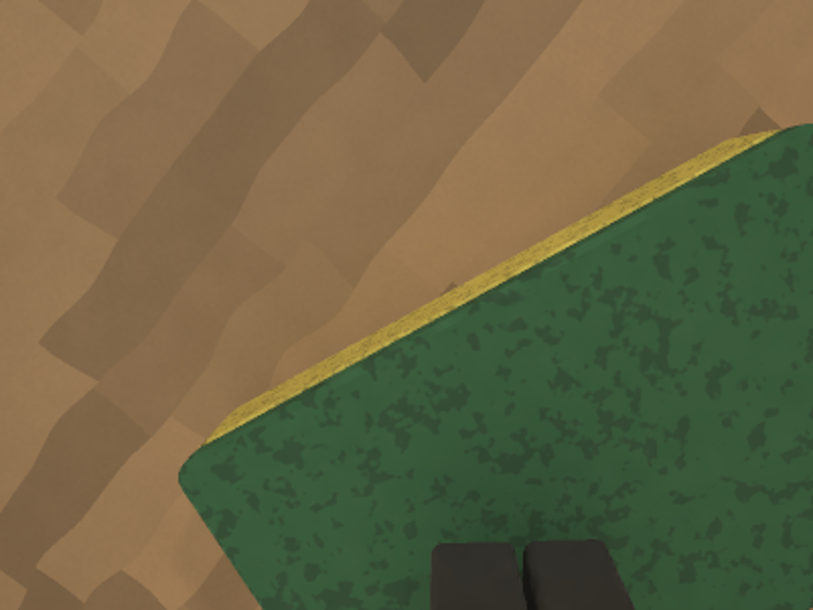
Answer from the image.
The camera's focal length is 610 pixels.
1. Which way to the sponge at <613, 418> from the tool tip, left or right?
right
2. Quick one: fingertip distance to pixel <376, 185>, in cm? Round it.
7 centimetres
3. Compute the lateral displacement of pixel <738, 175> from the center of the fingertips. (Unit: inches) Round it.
1 inch to the right
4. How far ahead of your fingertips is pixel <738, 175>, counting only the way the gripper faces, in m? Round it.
0.01 metres
